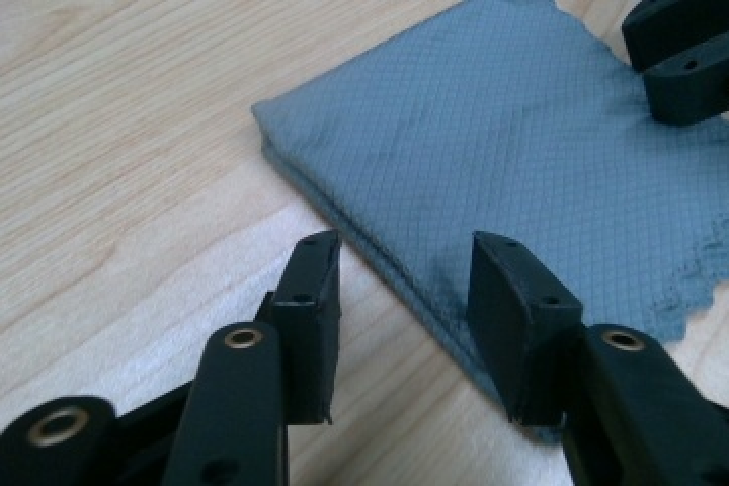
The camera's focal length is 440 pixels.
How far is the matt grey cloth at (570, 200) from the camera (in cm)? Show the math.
True size ≈ 12.1 cm
Opposite edges: (410, 30), (683, 321)
Size in the image = √((683 - 410)² + (321 - 30)²) = 399 px
Distance from the camera = focal length × true size / size in the image = 440 × 12.1 / 399 = 13.3 cm
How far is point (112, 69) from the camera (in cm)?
14.4
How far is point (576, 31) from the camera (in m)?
0.159
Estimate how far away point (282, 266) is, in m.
0.116
